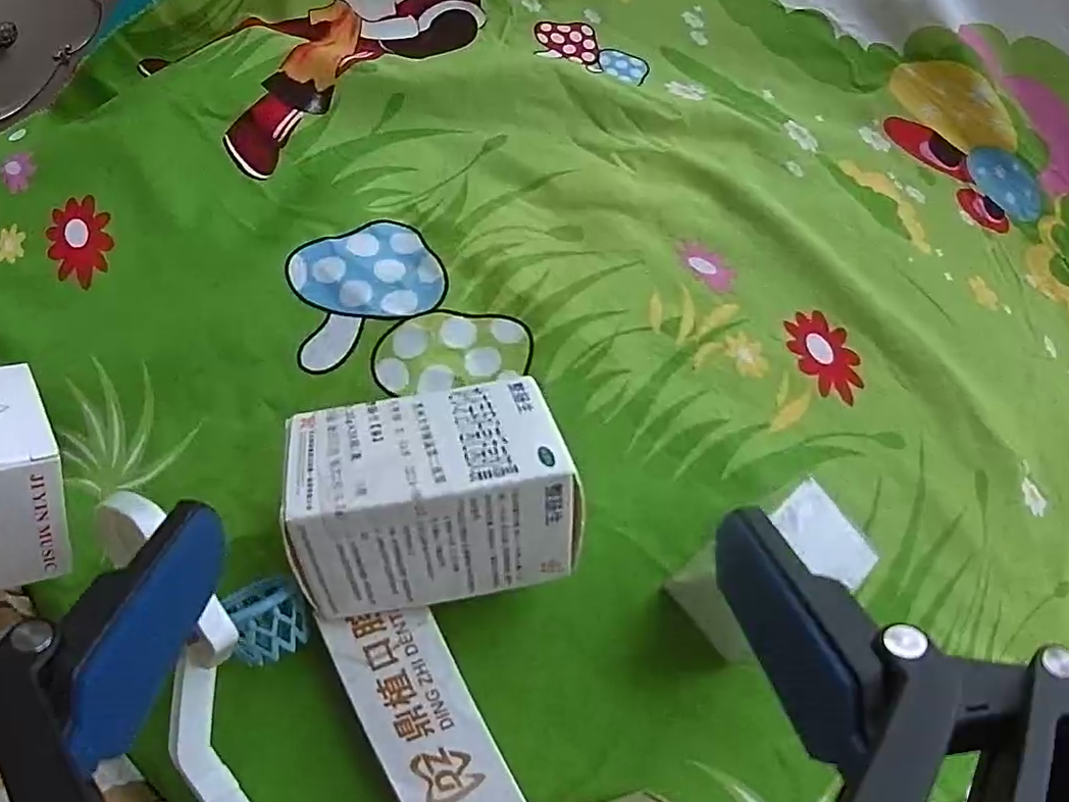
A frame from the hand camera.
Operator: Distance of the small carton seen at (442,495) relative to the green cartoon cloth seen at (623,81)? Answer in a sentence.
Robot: The direct distance between the green cartoon cloth seen at (623,81) and the small carton seen at (442,495) works out to 230 mm.
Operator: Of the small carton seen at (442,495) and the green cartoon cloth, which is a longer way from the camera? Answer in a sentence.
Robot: Between the green cartoon cloth and the small carton seen at (442,495), the one that lies farther from the camera is the green cartoon cloth.
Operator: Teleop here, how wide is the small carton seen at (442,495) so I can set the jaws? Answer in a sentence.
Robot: The small carton seen at (442,495) has a width of 66 mm.
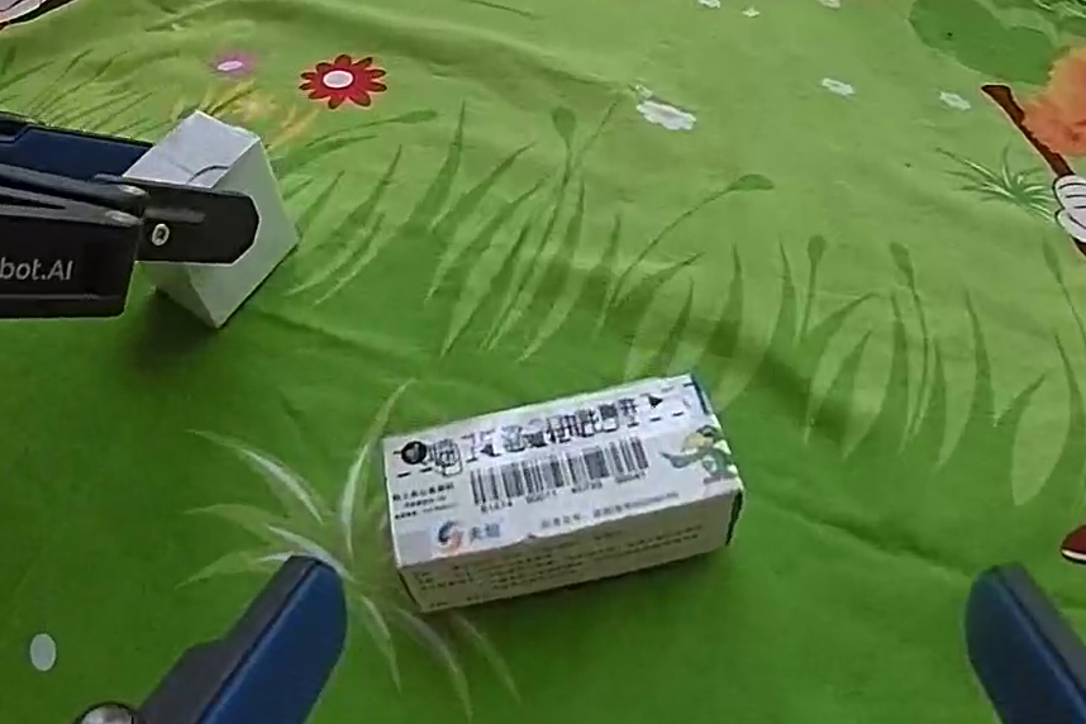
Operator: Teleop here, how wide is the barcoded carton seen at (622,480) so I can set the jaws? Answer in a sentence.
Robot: The barcoded carton seen at (622,480) has a width of 40 mm.
